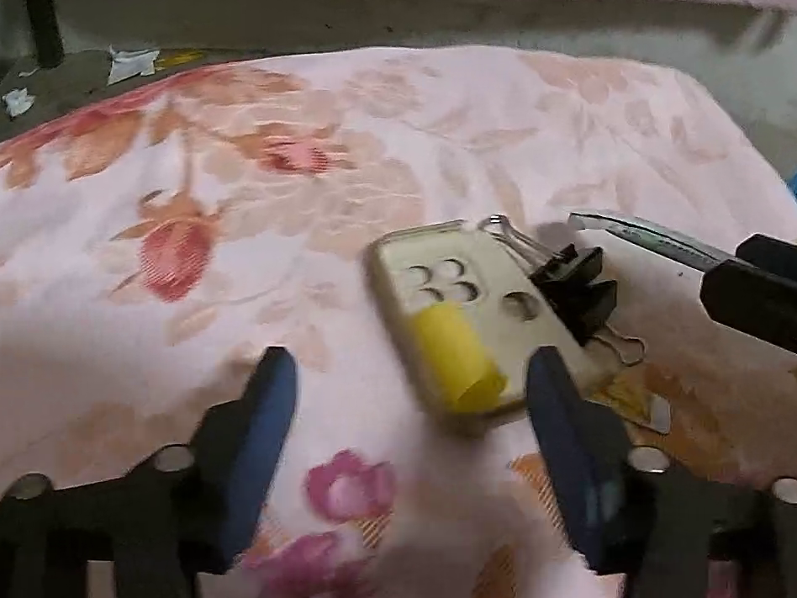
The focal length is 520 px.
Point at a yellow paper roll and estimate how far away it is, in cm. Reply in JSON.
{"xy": [471, 383], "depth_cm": 12.1}
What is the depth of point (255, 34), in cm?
102.9
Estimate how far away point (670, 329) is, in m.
0.161
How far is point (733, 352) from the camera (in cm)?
15.2
